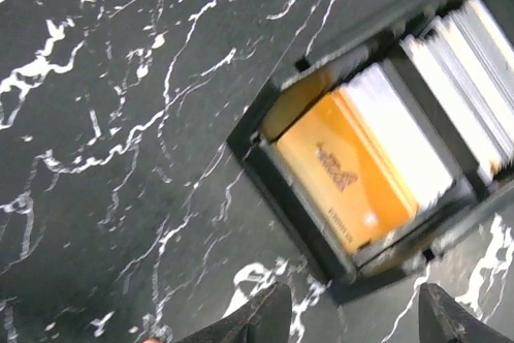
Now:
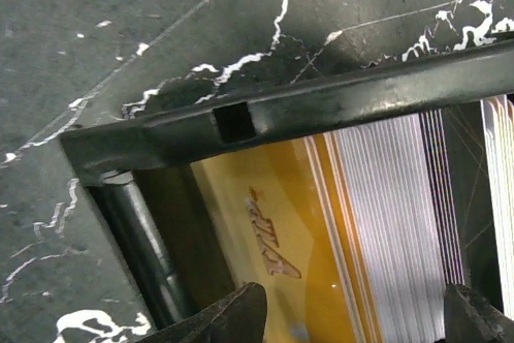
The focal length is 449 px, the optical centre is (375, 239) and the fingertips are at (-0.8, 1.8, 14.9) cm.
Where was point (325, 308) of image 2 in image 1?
[376, 189]
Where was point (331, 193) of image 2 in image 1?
[355, 121]
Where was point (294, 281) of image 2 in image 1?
[355, 185]
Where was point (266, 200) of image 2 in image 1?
[326, 144]
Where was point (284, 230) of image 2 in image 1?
[340, 155]
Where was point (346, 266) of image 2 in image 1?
[378, 157]
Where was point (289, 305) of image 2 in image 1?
[358, 204]
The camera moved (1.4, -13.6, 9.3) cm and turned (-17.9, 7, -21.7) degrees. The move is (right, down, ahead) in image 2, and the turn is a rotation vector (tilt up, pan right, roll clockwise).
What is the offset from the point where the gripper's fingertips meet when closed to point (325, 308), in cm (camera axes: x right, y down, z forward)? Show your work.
Match in image 1: (376, 189)
Lens distortion: small
With the camera's turn undone = (376, 189) rotated by (17.9, -7, 21.7) degrees = (368, 33)
Parallax in y = 33 - 308 = -275 px
Pixels from centre = 33 - 239 = -206 px
Depth = (focal length · move down - pixels from centre · move ahead) / parallax = (449 · (-13.6) - (-206) · 9.3) / (-275) = (-6106.4 - (-1915.8)) / (-275) = -4190.6 / (-275) = 15.2 cm
Right of the camera = (x - centre x) · depth / focal length = (325 - 375) · 15.2 / 449 = -1.7 cm
Down from the camera = (y - centre y) · depth / focal length = (308 - 239) · 15.2 / 449 = 2.3 cm
From the fingertips = (right, down, depth) - fingertips = (-1.7, 2.3, 15.2) - (-0.8, 1.8, 14.9) = (-0.9, 0.5, 0.3) cm
Between the fingers? yes
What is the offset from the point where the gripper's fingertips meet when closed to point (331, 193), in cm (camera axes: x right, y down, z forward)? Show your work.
Match in image 1: (355, 121)
Lens distortion: small
With the camera's turn undone = (355, 121) rotated by (17.9, -7, 21.7) degrees = (375, -57)
Parallax in y = -57 - 193 = -250 px
Pixels from centre = -57 - 239 = -296 px
Depth = (focal length · move down - pixels from centre · move ahead) / parallax = (449 · (-13.6) - (-296) · 9.3) / (-250) = (-6106.4 - (-2752.8)) / (-250) = -3353.6 / (-250) = 13.4 cm
Right of the camera = (x - centre x) · depth / focal length = (331 - 375) · 13.4 / 449 = -1.3 cm
Down from the camera = (y - centre y) · depth / focal length = (193 - 239) · 13.4 / 449 = -1.4 cm
From the fingertips = (right, down, depth) - fingertips = (-1.3, -1.4, 13.4) - (-0.8, 1.8, 14.9) = (-0.5, -3.2, -1.5) cm
Between the fingers? no
